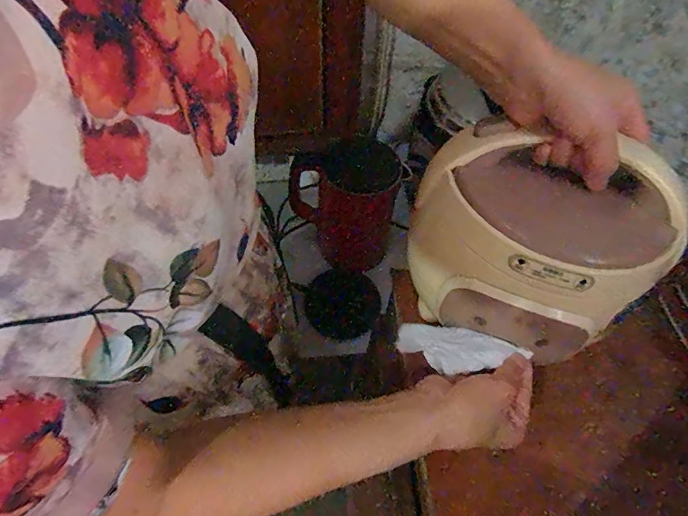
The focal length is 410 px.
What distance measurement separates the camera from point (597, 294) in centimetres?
33.5

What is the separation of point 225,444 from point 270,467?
0.038 metres

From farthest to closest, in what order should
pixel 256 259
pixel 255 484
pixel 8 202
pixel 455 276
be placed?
pixel 256 259, pixel 455 276, pixel 255 484, pixel 8 202

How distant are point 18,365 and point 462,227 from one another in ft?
1.050

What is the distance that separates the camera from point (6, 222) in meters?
0.154

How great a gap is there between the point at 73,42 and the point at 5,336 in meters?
0.122

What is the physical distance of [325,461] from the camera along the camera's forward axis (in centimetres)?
31.8

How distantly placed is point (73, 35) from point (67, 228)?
0.262 feet

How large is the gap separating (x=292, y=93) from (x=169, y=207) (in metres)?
0.610

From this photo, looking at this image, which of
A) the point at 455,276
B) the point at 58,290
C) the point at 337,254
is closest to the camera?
the point at 58,290

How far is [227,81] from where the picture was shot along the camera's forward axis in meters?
0.240

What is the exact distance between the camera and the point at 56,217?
168 millimetres

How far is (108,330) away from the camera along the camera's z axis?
0.200 metres

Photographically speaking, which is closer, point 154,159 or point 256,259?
point 154,159

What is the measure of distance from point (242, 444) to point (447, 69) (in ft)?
2.636

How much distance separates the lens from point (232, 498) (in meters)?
0.291

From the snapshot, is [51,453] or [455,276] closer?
[51,453]

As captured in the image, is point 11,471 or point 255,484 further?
point 255,484

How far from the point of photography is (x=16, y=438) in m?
0.176

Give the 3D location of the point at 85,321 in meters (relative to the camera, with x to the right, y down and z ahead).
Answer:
(-0.119, 0.029, 0.185)

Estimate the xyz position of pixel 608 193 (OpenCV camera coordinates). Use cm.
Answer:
(22.8, -5.5, 35.8)

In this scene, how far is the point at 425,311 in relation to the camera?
0.485 meters

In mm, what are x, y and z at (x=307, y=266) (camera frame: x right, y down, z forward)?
(-69, 15, 773)
